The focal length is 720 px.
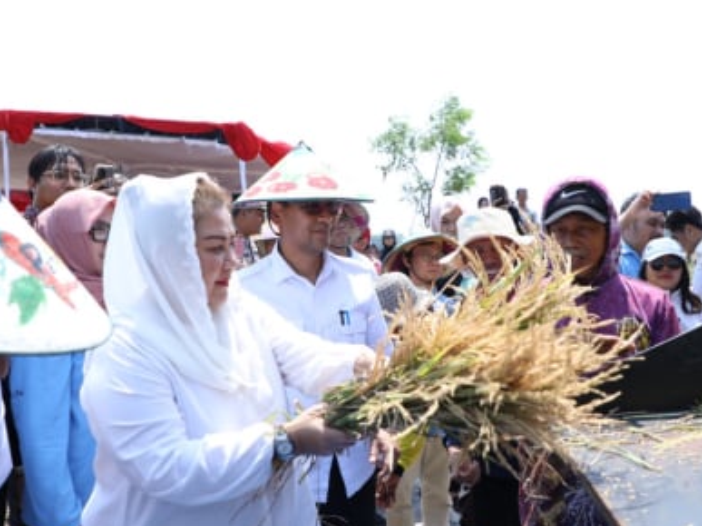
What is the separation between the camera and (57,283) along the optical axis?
1.36 metres

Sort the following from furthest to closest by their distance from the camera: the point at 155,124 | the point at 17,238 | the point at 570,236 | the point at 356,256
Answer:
1. the point at 155,124
2. the point at 356,256
3. the point at 570,236
4. the point at 17,238

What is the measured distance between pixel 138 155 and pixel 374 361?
8334 mm

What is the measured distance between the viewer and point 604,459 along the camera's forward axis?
1778 millimetres

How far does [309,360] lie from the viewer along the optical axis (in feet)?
7.65

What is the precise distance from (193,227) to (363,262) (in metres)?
1.82

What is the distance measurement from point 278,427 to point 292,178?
156 cm

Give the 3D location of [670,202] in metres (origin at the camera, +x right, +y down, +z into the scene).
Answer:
(3.39, -0.65, 7.48)

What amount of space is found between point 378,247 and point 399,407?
15.6 metres

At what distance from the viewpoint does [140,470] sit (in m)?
1.83

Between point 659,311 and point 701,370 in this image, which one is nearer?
point 701,370

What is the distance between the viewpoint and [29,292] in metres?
1.29

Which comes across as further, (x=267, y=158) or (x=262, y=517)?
(x=267, y=158)

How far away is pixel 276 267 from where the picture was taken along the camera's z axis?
3.22 meters

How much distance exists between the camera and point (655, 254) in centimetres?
443

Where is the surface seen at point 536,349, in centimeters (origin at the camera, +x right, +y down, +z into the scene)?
(45, 21, 174)

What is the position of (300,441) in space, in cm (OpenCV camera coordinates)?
(-13, 45, 184)

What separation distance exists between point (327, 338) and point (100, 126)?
660 centimetres

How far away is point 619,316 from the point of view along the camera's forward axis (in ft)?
8.49

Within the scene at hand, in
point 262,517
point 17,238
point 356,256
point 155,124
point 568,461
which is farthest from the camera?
point 155,124

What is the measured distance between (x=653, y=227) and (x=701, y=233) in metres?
1.18

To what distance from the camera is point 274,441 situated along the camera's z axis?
1.84m

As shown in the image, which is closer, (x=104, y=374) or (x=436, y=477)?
(x=104, y=374)
